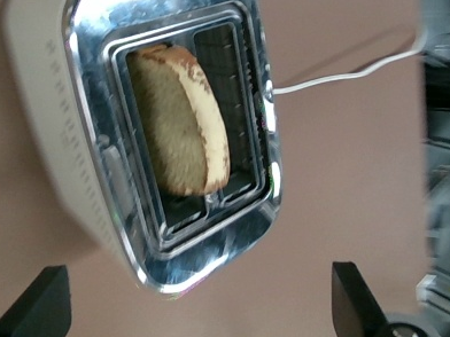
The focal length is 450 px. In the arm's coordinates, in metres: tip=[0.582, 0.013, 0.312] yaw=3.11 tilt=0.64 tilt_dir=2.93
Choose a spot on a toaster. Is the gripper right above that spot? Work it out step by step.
Toaster: at (91, 143)
Where the gripper would land: (18, 117)
Offset right in the picture ≈ 0.010 m
Offset up in the picture ≈ 0.014 m, after correcting for the viewing angle (in raw pixels, the point is below the landing spot)
Picture right, in the arm's axes = (cos(yaw), sin(yaw)) = (cos(3.11), sin(3.11)) = (-1.000, 0.032)
Picture up, in the arm's axes = (-sin(yaw), cos(yaw)) = (-0.032, -1.000)
Move = offset right · picture right + offset up · picture up = 0.010 · (-1.000, 0.032) + 0.014 · (-0.032, -1.000) = (-0.010, -0.014) m
Target = tip + move = (0.582, 0.013) + (-0.010, -0.014) = (0.572, -0.001) m
Length of the move = √((-0.010)² + (-0.014)²) = 0.017 m
Lined up (within 0.02 m)? 0.017 < 0.02, so yes
